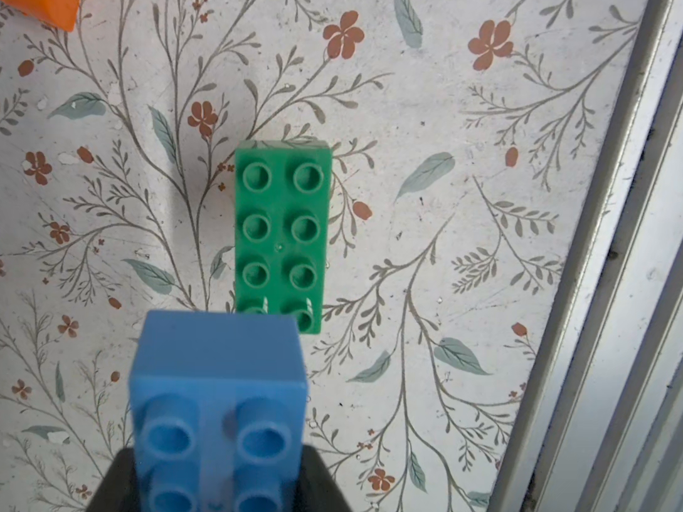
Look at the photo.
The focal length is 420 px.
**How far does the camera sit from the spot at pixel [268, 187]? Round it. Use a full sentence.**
The estimated depth of the spot at pixel [268, 187] from the camera is 13 centimeters.

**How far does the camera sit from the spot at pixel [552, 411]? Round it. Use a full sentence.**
The estimated depth of the spot at pixel [552, 411] from the camera is 28 centimeters.

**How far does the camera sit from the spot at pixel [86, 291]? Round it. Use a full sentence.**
The estimated depth of the spot at pixel [86, 291] from the camera is 22 centimeters.

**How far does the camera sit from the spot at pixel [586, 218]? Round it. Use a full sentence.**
The estimated depth of the spot at pixel [586, 218] from the camera is 24 centimeters.

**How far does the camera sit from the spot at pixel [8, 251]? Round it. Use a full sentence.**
The estimated depth of the spot at pixel [8, 251] from the camera is 20 centimeters.

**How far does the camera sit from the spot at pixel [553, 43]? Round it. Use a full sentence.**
The estimated depth of the spot at pixel [553, 43] from the camera is 20 centimeters.

